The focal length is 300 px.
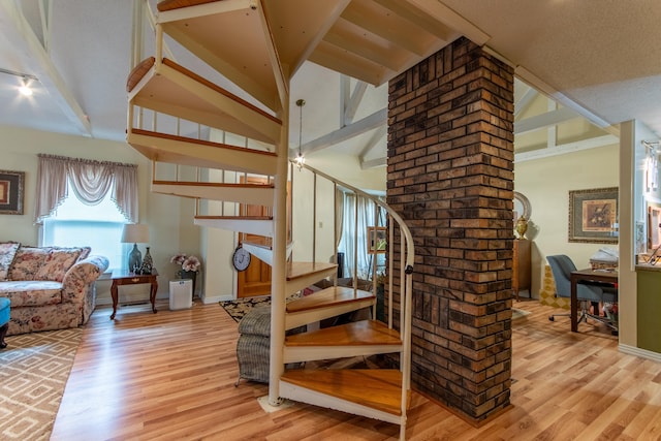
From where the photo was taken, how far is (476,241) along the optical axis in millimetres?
1857

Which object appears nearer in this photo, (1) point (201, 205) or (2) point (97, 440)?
(2) point (97, 440)

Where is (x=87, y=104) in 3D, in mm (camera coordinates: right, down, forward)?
(-2984, -1419, 3680)

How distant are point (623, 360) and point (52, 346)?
539cm

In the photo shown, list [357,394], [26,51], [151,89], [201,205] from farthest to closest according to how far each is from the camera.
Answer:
[201,205]
[26,51]
[357,394]
[151,89]

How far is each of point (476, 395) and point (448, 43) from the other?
2.29 m

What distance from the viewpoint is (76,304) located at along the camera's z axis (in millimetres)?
3426

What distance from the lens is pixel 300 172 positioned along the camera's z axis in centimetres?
566

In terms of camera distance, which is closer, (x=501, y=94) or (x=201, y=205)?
(x=501, y=94)

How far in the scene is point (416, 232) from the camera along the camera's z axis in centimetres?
226

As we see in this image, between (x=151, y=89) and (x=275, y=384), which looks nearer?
(x=151, y=89)

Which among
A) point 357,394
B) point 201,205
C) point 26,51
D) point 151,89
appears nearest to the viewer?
point 151,89

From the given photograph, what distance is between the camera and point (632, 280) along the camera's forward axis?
9.74 feet

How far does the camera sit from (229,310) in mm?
4277

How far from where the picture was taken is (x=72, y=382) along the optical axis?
2.25 metres

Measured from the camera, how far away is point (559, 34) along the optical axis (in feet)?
5.85

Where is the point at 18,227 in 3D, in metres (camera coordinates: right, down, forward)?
(-4.25, 0.10, 4.08)

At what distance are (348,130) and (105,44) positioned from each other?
9.09 feet

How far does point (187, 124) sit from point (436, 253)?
4068mm

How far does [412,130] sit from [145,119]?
12.2ft

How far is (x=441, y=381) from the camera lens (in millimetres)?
2053

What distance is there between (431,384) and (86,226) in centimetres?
505

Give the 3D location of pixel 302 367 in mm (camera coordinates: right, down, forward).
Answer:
(-234, 1210, 2475)
